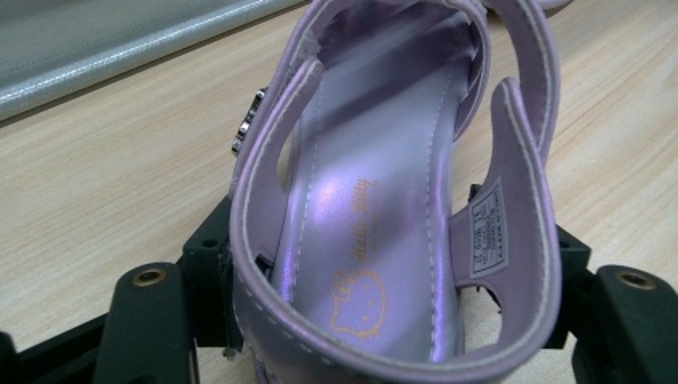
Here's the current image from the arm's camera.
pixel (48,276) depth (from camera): 10.8 cm
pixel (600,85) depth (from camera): 16.1 cm
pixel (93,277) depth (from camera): 10.8 cm
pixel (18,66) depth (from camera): 14.8 cm
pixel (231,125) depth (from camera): 14.1 cm
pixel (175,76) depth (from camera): 15.6 cm
